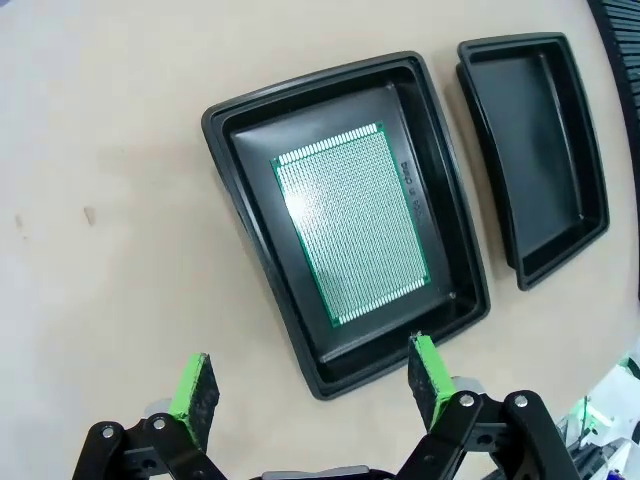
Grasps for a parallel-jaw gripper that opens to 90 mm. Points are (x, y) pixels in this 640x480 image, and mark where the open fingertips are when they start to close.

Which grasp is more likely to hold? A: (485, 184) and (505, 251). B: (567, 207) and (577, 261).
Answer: B

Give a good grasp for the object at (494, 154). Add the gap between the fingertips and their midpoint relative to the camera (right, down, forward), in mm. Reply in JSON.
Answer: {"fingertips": [[477, 248], [513, 191]], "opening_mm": 57, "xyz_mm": [135, -20, 252]}

